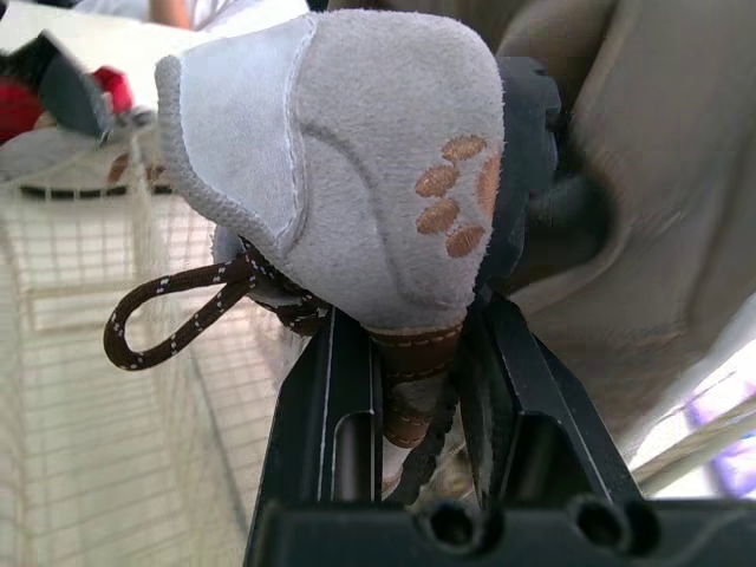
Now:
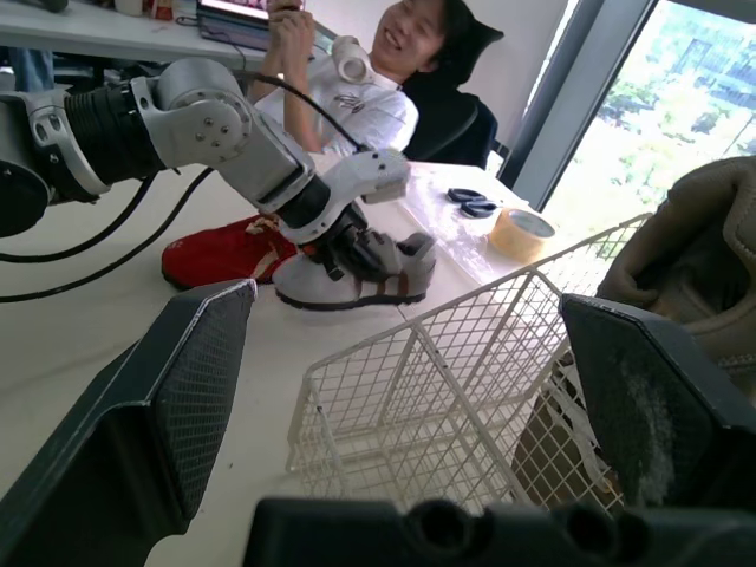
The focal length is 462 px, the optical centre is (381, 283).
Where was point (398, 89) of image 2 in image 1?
out of view
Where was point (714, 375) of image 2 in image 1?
on the gripper
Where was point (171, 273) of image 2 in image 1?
out of view
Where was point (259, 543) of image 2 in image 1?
on the gripper
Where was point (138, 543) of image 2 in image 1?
on the gripper
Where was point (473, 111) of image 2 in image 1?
out of view
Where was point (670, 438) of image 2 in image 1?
on the gripper
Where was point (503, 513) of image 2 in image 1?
on the gripper
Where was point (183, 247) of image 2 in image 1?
out of view
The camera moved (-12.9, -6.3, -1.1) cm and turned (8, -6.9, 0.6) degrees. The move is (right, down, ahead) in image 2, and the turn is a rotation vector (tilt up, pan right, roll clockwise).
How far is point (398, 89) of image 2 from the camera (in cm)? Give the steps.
In image 1: out of view, so can't triangulate
Depth ≈ 94.4 cm
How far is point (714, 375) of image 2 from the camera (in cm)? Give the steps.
In image 1: it moves with the camera, so can't triangulate
Depth ≈ 6.3 cm
